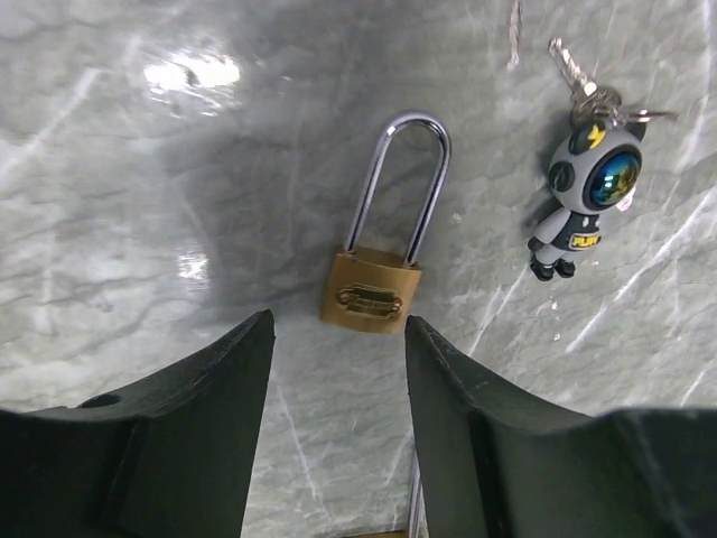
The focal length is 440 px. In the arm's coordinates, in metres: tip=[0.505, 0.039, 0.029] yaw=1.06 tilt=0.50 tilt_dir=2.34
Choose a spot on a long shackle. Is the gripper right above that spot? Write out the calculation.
Long shackle: at (374, 293)
Going straight down, the gripper lands at: (337, 315)
Offset right in the image ≈ 0.012 m
Offset up in the image ≈ 0.009 m
Image right, in the arm's axes = (cos(yaw), sin(yaw)) = (cos(1.06), sin(1.06)) = (0.489, 0.872)
Image up, in the arm's axes = (-sin(yaw), cos(yaw)) = (-0.872, 0.489)
Move = offset right · image right + offset up · image up = 0.012 · (0.489, 0.872) + 0.009 · (-0.872, 0.489) = (-0.002, 0.015) m
New position = tip + move = (0.505, 0.039) + (-0.002, 0.015) = (0.503, 0.054) m
Length of the move = √((-0.002)² + 0.015²) = 0.015 m
Lined up (within 0.02 m)? 0.015 < 0.02, so yes
